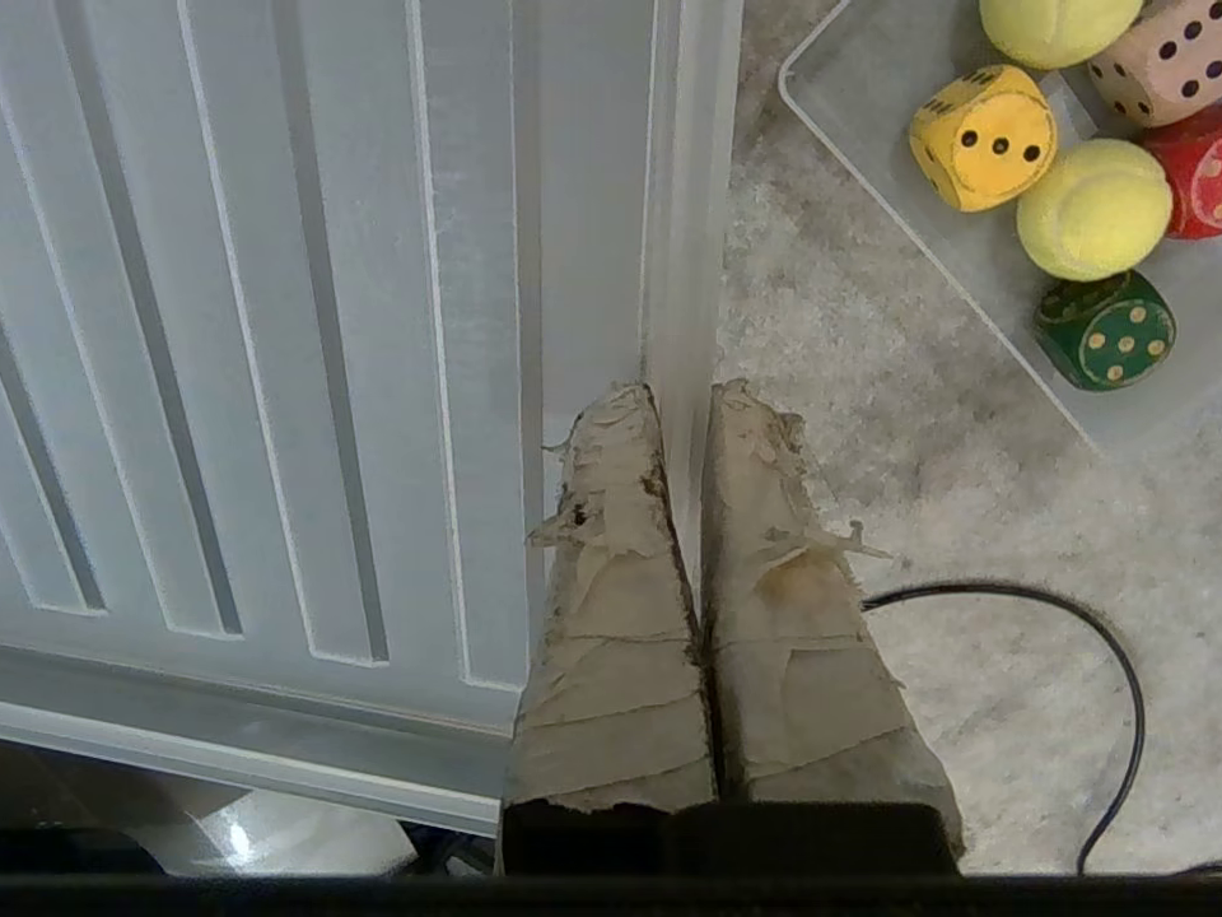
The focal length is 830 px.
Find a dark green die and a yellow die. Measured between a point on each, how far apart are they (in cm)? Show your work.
Dark green die: at (1105, 322), depth ≈ 40.1 cm
Yellow die: at (980, 129), depth ≈ 36.8 cm
Offset in the image plane ≈ 11.2 cm
Depth offset = 40.1 − 36.8 = 3.3 cm
Straight-line distance = √(offset in the image plane² + depth offset²) = √(11.2² + 3.3²) = 11.7 cm
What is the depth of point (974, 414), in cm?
48.7
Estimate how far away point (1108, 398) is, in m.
0.457
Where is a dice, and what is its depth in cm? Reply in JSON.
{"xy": [1179, 61], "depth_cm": 35.5}
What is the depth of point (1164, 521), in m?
0.513
